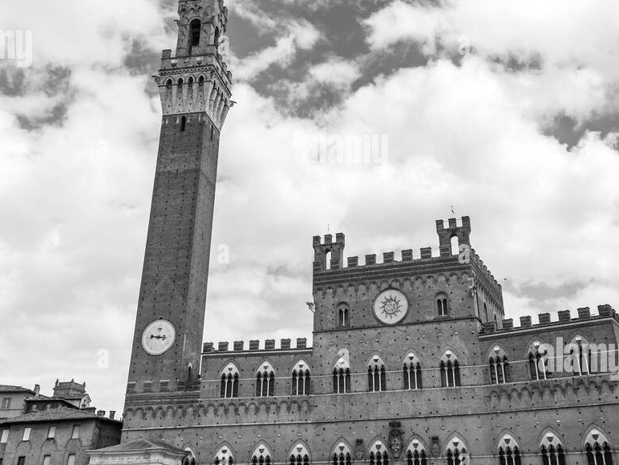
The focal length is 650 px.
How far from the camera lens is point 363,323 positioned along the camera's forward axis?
45.1 m

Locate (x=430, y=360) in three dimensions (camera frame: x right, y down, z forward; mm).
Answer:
(7873, 8301, 42307)

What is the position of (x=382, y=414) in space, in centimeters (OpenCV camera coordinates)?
(474, 1161, 4211)

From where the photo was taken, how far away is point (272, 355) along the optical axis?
45939mm

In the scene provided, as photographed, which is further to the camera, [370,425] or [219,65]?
[219,65]

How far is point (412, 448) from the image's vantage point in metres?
40.6

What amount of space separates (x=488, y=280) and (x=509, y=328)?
7.06m

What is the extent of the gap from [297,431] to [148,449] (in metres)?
9.32

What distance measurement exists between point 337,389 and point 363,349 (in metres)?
3.11

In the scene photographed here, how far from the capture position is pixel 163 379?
4734 cm

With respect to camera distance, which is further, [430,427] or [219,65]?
[219,65]

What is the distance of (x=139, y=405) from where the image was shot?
46.7 metres

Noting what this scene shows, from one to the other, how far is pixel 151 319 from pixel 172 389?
5.55 metres

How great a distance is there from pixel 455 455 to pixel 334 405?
27.2 ft

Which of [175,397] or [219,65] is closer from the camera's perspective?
[175,397]

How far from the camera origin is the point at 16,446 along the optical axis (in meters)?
46.7

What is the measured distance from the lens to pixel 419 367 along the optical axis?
4244 cm

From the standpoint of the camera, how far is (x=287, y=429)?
43.5 metres

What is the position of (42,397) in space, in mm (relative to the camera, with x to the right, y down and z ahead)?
(-21460, 13184, 54589)

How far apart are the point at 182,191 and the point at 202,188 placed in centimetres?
164

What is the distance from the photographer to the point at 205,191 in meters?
54.2
